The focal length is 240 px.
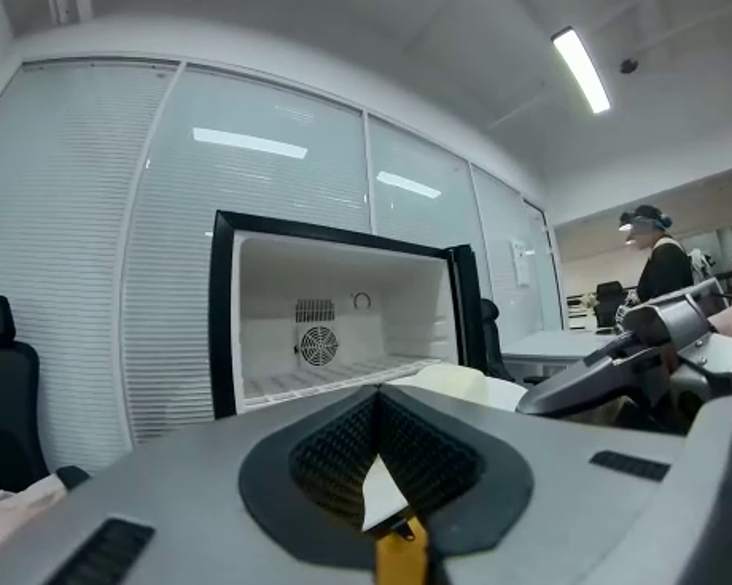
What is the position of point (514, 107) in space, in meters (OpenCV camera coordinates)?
(1.832, -2.265, 2.145)

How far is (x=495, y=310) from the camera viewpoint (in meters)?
1.306

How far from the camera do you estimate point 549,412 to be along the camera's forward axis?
0.125 metres

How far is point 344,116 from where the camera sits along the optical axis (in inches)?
45.95

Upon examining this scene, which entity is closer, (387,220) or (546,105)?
(387,220)

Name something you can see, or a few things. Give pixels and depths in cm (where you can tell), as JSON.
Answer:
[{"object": "fridge", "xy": [330, 329], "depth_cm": 49.6}, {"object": "person", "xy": [658, 264]}]

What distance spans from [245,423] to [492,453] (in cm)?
7.8

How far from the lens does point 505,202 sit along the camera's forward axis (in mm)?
2077

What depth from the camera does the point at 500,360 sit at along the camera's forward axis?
49.75 inches

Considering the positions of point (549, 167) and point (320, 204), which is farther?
point (549, 167)

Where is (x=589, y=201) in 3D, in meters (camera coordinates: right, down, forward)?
(3.073, -1.202, 2.391)

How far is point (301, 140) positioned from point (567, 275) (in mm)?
3970

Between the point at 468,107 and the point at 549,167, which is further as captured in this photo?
the point at 549,167

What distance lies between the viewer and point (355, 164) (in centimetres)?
115.7

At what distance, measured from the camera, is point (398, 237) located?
4.058 feet

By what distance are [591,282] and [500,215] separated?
7.428 ft

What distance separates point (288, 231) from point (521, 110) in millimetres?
3501

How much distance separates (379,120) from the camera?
4.287 feet
